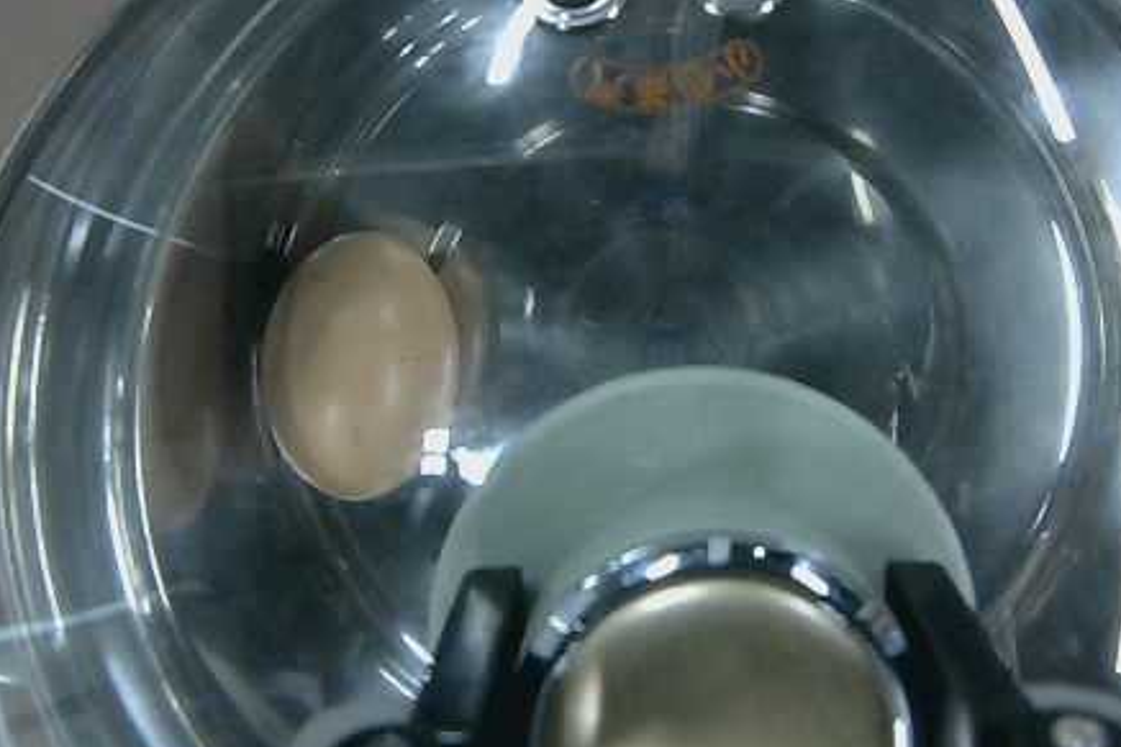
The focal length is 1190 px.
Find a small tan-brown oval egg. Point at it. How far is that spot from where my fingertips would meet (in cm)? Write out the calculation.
Where the fingertips would meet: at (698, 630), depth ≈ 16.0 cm
Small tan-brown oval egg: at (362, 329), depth ≈ 25.6 cm
Forward = object depth - fingertip depth = 25.6 - 16.0 = 9.6 cm
Right of the fingertips ≈ -6.5 cm
Down from the fingertips ≈ -3.0 cm
Total distance = sqrt(forward^2 + right^2 + down^2) = sqrt(9.6^2 + (-6.5)^2 + (-3.0)^2) = 12.0 cm
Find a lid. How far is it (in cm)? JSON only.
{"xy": [786, 57], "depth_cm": 25.4}
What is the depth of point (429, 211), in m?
0.273
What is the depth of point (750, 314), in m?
0.285
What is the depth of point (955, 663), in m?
0.128
